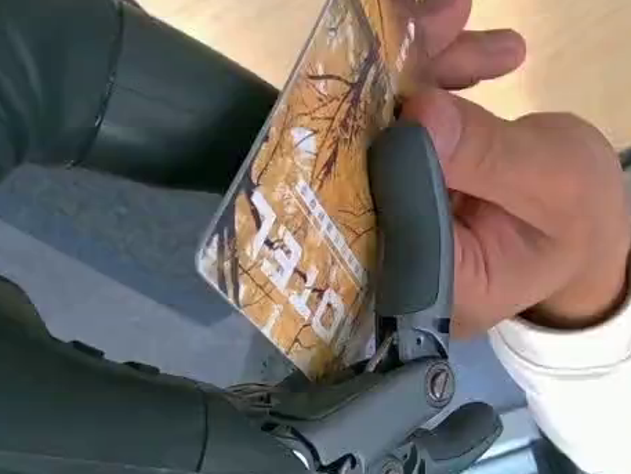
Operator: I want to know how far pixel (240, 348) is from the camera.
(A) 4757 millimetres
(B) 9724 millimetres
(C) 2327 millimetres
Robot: (C) 2327 millimetres
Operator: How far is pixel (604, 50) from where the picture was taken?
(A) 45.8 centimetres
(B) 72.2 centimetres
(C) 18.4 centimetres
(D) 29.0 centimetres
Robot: (A) 45.8 centimetres
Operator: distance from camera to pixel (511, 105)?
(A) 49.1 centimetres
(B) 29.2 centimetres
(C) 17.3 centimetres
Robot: (A) 49.1 centimetres
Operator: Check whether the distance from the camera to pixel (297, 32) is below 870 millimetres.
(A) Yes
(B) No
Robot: (A) Yes
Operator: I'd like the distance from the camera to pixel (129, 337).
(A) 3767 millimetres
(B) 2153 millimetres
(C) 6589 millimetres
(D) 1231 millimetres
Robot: (B) 2153 millimetres
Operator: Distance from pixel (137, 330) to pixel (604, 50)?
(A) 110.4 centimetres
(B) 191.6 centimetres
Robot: (B) 191.6 centimetres
